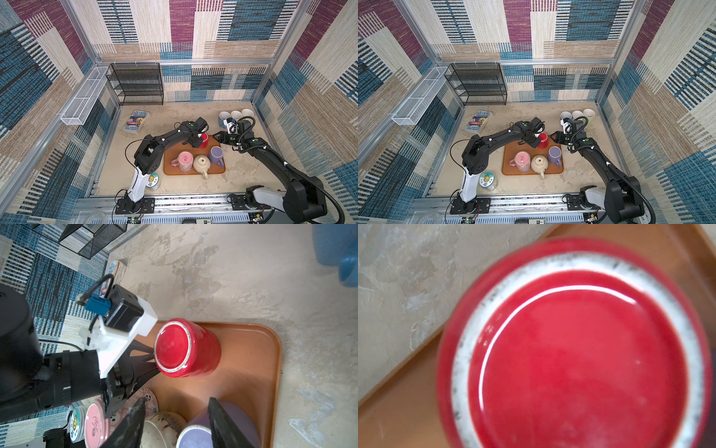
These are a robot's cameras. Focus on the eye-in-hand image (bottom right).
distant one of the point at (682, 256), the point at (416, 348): The point at (682, 256)
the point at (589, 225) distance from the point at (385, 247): 5.5 inches
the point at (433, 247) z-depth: 5.2 inches
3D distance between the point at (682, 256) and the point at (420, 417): 8.3 inches
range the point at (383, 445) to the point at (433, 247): 5.4 inches
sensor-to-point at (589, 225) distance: 5.7 inches
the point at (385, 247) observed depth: 5.0 inches
